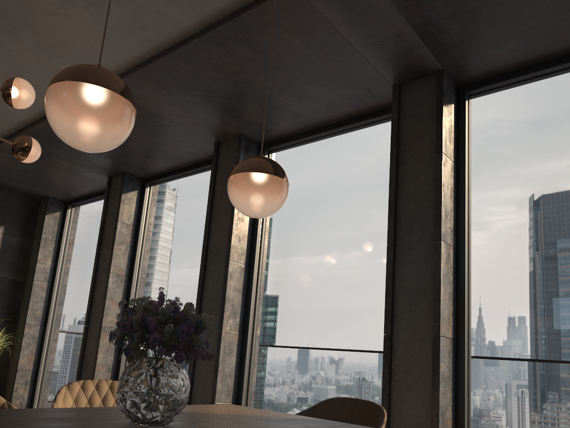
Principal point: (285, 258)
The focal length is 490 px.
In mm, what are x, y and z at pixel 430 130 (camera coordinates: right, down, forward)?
(988, -874, 3350)

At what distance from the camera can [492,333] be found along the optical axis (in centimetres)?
308

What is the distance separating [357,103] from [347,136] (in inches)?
13.3

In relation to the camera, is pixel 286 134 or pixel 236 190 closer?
pixel 236 190

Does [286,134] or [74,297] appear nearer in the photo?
[286,134]

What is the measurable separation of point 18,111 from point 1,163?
1553 millimetres

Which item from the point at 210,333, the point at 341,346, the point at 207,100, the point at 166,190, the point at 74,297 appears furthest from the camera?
the point at 74,297

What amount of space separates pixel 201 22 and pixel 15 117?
258 cm

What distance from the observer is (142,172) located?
574cm

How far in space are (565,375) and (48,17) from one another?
152 inches

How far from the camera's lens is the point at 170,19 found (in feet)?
10.3

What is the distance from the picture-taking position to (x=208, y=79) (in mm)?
3699

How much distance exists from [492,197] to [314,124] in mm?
1689

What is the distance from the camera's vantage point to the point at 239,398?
167 inches

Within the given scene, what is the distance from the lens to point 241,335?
436 centimetres

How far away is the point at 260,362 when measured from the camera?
4235 millimetres

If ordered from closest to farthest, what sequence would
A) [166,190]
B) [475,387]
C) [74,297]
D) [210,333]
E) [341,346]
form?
[475,387] < [341,346] < [210,333] < [166,190] < [74,297]

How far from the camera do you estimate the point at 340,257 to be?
393 centimetres

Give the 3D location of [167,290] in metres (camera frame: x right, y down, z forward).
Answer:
(-1.26, 0.34, 5.27)

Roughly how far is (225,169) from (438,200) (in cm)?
221

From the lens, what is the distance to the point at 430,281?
123 inches

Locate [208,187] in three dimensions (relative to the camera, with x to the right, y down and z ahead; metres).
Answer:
(-0.81, -0.75, 5.19)

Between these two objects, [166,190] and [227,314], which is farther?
[166,190]
